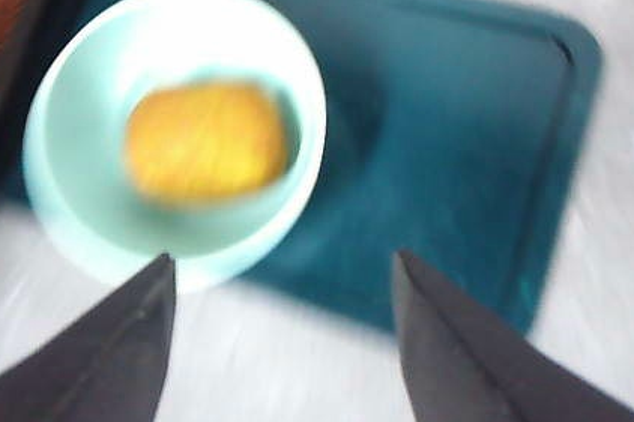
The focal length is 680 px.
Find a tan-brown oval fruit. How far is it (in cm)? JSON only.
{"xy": [206, 141], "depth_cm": 27.2}
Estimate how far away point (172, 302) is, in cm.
11.8
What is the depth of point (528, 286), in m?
0.28
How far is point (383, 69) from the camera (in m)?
0.32
